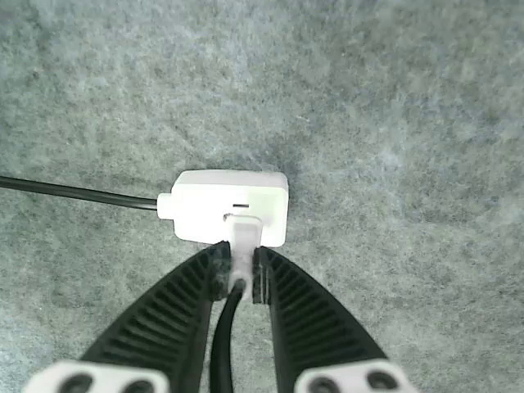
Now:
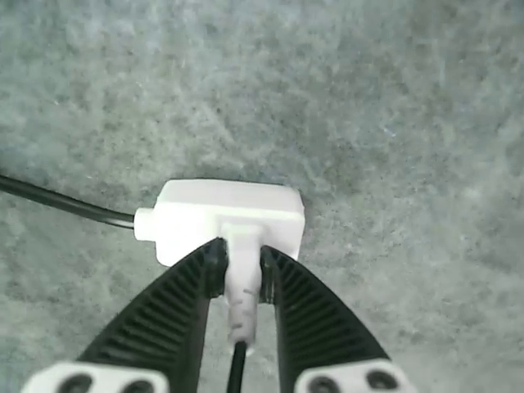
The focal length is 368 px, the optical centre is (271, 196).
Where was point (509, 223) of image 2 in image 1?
[434, 177]
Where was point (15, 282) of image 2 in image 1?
[60, 288]
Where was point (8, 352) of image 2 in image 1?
[61, 357]
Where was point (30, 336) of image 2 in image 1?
[76, 338]
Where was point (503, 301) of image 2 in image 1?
[464, 254]
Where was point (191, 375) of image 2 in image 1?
on the gripper
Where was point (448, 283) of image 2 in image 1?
[404, 242]
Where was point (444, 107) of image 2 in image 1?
[338, 92]
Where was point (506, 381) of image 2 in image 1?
[509, 343]
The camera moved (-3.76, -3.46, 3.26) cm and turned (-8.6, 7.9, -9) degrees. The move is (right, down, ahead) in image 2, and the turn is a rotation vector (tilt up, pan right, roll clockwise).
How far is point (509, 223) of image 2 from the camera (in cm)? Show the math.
In image 1: (434, 177)
Lens distortion: small
Corrected for the turn = (434, 177) rotated by (8.6, -7.9, 9) degrees = (383, 144)
Shift in x = 383 - 509 = -126 px
Pixels from centre = 383 - 271 = 112 px
Depth = (focal length · move right - pixels from centre · move ahead) / shift = (368 · (-3.76) - 112 · 3.26) / (-126) = (-1383.68 - 365.12) / (-126) = -1748.8 / (-126) = 13.9 cm
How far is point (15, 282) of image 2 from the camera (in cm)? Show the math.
In image 1: (60, 288)
Lens distortion: small
Corrected for the turn = (60, 288) rotated by (8.6, -7.9, 9) degrees = (-17, 197)
Shift in y = 197 - 282 = -85 px
Pixels from centre = 197 - 196 = 1 px
Depth = (focal length · move down - pixels from centre · move ahead) / shift = (368 · (-3.46) - 1 · 3.26) / (-85) = (-1273.28 - 3.26) / (-85) = -1276.54 / (-85) = 15.0 cm
